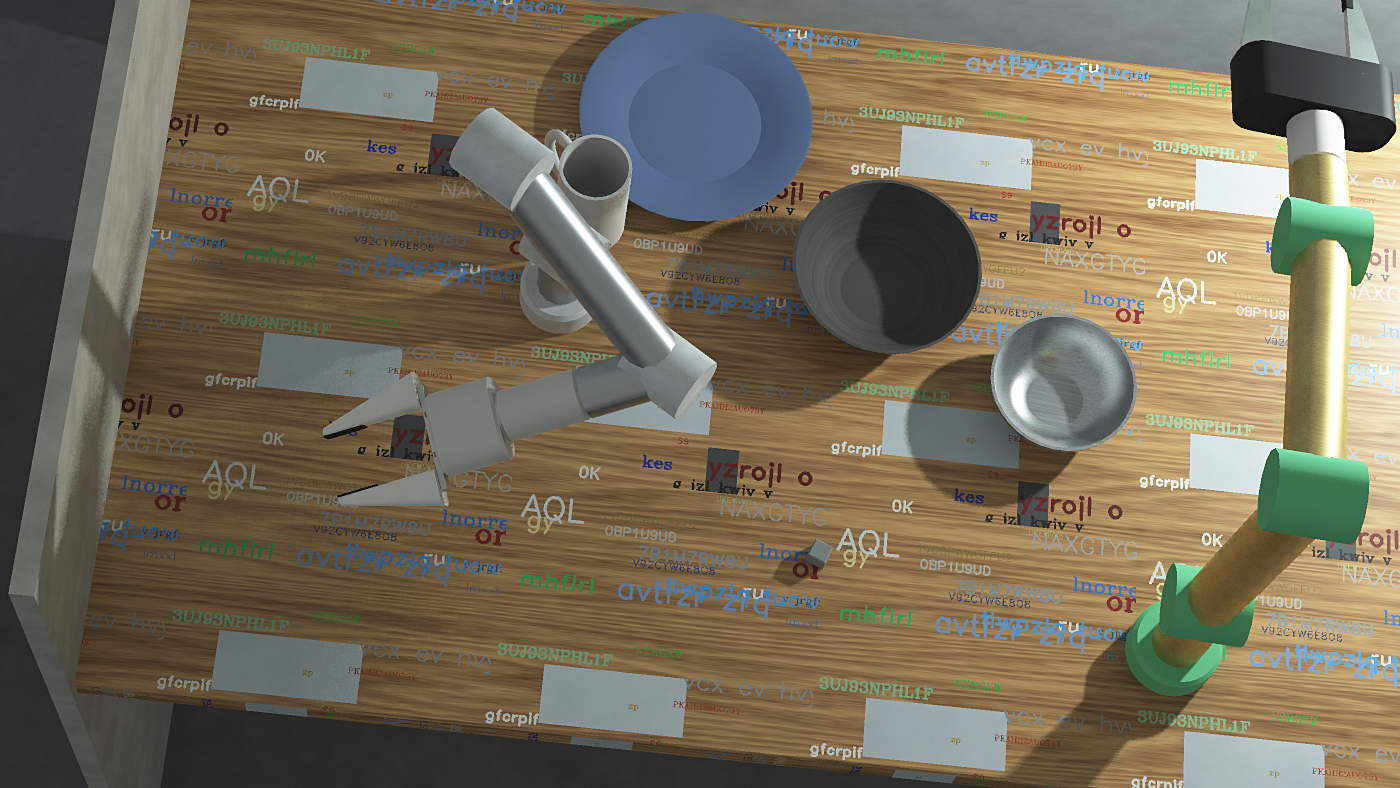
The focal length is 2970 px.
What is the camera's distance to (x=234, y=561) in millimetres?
2617

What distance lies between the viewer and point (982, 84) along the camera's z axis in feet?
9.389

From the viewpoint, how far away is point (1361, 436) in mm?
2756

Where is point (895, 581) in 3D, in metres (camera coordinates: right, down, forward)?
(0.176, 0.168, 2.663)

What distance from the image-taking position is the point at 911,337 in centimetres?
273.7

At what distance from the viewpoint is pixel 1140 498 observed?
8.904 ft

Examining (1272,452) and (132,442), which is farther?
(132,442)

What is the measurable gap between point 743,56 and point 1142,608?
2.129ft

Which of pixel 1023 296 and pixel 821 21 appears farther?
pixel 821 21

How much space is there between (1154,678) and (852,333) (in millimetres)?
420

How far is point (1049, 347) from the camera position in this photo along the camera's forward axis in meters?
2.747

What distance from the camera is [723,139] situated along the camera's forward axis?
281.1cm

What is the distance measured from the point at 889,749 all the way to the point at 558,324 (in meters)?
0.487

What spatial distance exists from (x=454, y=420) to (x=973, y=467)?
1.788ft

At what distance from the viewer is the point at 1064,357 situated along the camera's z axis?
2751mm

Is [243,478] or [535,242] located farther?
[243,478]

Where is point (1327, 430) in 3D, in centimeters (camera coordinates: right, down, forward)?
(47.2, 2.7, 223.1)
